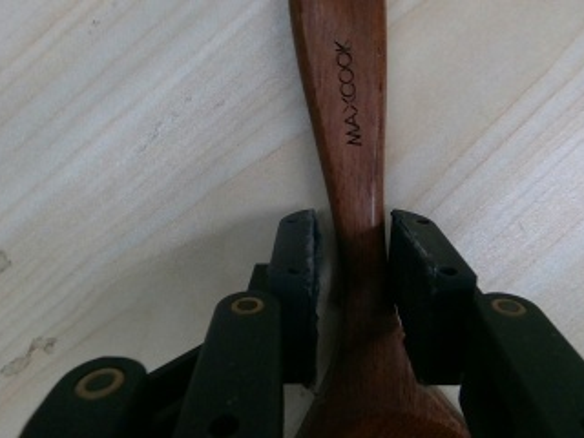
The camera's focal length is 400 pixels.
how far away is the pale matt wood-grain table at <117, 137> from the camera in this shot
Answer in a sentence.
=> From the viewpoint of this photo, the pale matt wood-grain table at <117, 137> is 11.3 cm away.
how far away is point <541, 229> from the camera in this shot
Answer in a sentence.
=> From the viewpoint of this photo, point <541, 229> is 10.7 cm away.
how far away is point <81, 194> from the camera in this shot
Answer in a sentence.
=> From the viewpoint of this photo, point <81, 194> is 11.5 cm away.
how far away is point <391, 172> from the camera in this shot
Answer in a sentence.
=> From the viewpoint of this photo, point <391, 172> is 10.8 cm away.
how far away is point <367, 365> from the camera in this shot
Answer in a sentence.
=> From the viewpoint of this photo, point <367, 365> is 8.5 cm away.
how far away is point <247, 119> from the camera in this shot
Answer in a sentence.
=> From the viewpoint of this photo, point <247, 119> is 11.0 cm away.
